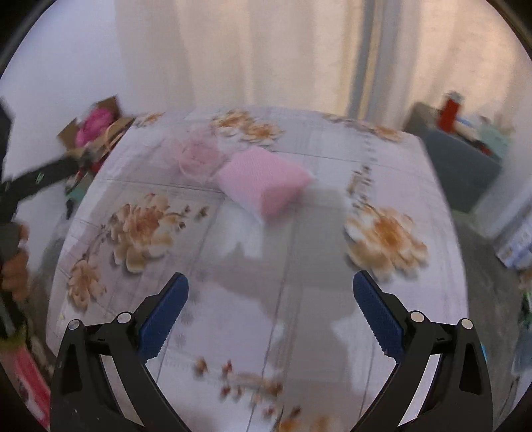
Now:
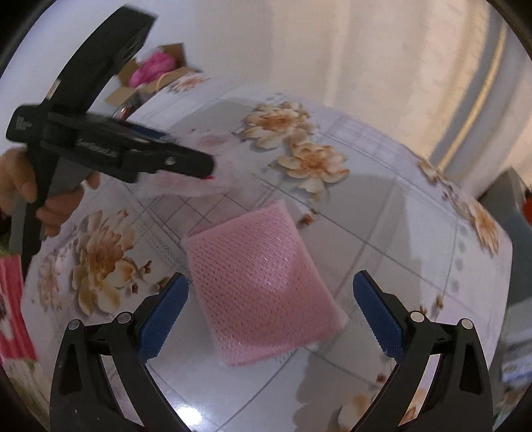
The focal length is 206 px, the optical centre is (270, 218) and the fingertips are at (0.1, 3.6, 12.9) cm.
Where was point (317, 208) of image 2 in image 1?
[273, 150]
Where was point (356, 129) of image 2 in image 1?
[279, 111]
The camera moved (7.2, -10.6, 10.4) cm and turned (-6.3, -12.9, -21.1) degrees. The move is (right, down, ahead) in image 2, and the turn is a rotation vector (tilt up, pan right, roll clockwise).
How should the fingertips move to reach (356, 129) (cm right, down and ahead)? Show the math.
In image 1: (279, 111)
Lens distortion: too large to triangulate
Depth by eye ≈ 21.8 cm
Right of the camera ≈ 10.5 cm
Down from the camera ≈ -11.0 cm
Offset = (right, down, depth) - fingertips = (10.5, -11.0, 21.8) - (0.1, 3.6, 12.9) = (10.4, -14.6, 8.9) cm
Would closing now pinch that exact spot? no
